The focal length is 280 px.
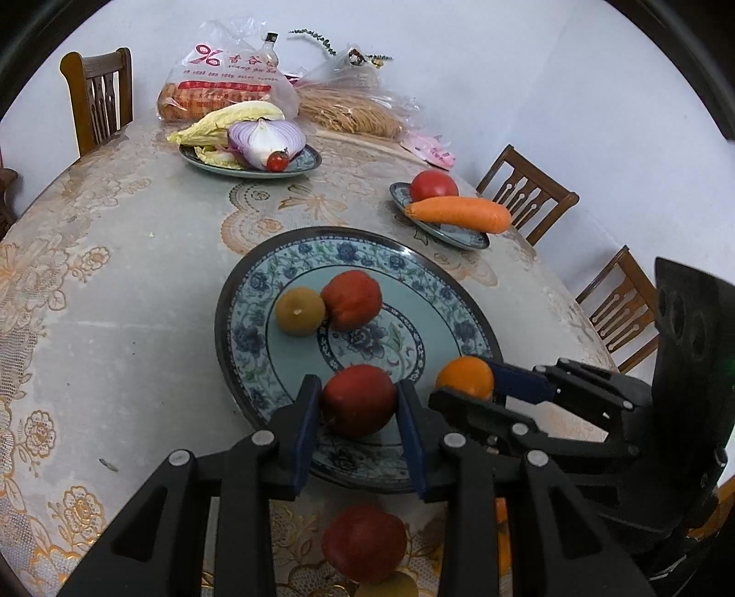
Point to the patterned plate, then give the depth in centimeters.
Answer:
[463, 317], 19.6 centimeters

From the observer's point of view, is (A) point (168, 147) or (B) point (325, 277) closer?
(B) point (325, 277)

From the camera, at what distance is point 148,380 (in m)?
0.104

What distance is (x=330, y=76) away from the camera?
0.491m

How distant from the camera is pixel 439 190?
12.11 inches

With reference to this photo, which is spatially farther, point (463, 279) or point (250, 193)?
point (463, 279)

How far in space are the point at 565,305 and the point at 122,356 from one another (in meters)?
0.529

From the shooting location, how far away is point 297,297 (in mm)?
137

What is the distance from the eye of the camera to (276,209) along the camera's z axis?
23.3 centimetres

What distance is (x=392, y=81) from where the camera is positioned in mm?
856

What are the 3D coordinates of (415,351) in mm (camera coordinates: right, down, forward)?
(37, 23, 171)

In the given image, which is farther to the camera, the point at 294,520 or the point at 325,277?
the point at 325,277

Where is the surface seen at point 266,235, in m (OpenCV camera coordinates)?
(-0.068, -0.060, 0.204)

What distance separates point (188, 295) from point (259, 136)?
0.624 ft

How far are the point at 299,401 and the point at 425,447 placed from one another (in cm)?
4.8

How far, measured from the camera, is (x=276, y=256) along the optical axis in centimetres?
16.7

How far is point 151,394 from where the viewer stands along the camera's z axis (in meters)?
0.101

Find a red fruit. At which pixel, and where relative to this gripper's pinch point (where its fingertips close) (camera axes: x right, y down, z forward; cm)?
[359,398], offset (0.2, -0.2, -2.6)

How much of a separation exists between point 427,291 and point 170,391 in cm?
18.0
